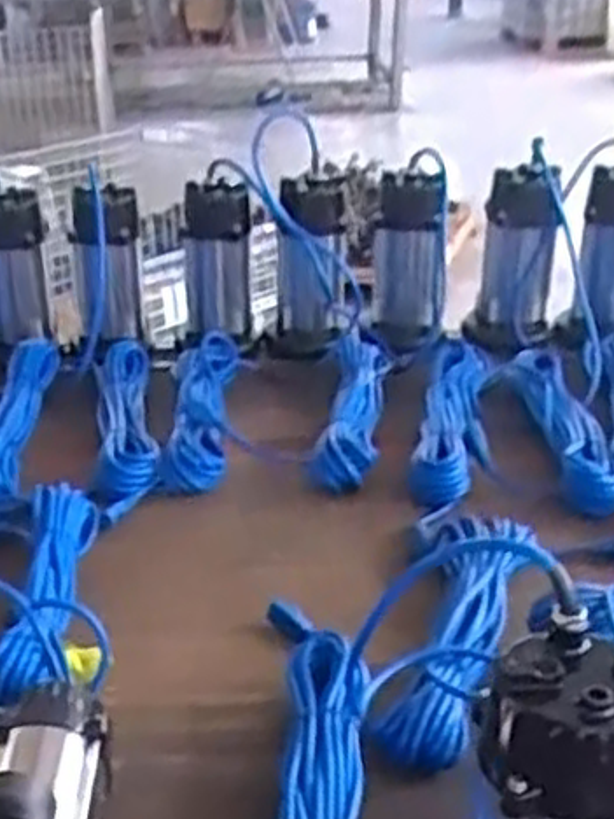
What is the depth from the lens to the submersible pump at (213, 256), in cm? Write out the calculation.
Opposite edges: (214, 167), (217, 334)
Physical span across the line of sight ≈ 22.5 cm
Span in pixels = sqrt((217 - 214)^2 + (334 - 167)^2) = 167 px
Focal length ≈ 1160 px
Distance from the camera = focal length * physical span / span in pixels = 1160 * 22.5 / 167 = 156.3 cm
